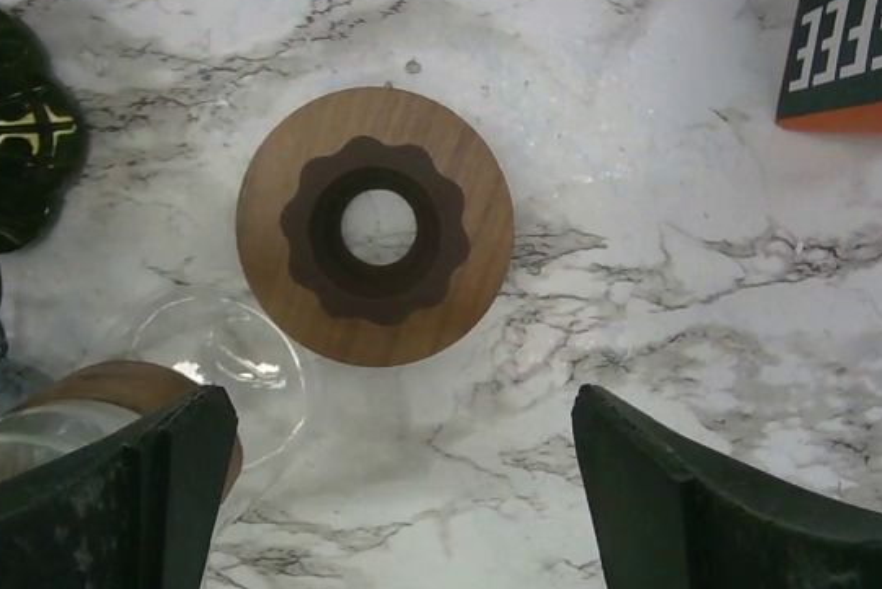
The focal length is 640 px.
The brown disc at (356,142) within 50 millimetres of the fingers' ends? Answer: no
